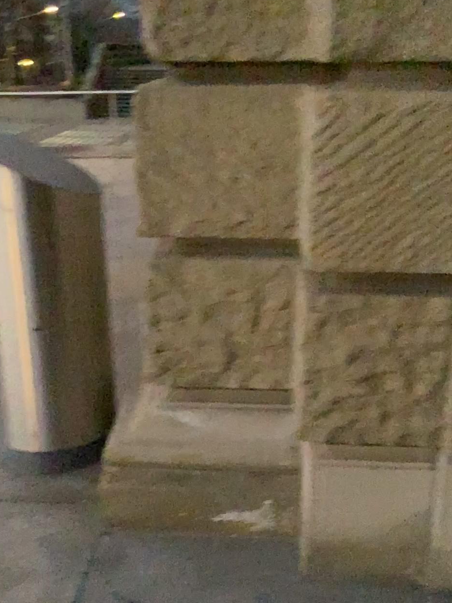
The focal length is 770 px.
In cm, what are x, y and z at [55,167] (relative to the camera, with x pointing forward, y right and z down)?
(285, -63, -49)

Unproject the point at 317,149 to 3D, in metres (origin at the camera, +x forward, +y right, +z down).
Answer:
(1.95, 0.23, -0.38)

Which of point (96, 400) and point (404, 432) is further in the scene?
point (96, 400)

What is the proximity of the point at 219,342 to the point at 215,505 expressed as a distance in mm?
548

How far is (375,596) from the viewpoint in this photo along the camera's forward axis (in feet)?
7.47

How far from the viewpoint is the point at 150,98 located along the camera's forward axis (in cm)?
234

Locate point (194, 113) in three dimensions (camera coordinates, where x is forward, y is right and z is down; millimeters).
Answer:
(2292, -94, -551)

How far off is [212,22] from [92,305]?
1.12 m

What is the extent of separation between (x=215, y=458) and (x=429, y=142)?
1209 mm

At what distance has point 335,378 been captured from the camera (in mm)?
2127

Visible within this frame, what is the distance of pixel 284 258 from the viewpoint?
95.5 inches

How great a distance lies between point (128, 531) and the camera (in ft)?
8.39

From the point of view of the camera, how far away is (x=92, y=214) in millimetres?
2793

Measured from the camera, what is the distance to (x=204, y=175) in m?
2.33

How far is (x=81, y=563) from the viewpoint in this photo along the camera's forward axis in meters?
2.40

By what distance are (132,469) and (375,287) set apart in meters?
1.03

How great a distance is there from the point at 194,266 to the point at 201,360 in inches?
12.5

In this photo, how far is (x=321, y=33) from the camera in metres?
1.89

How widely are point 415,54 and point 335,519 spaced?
1.32 metres
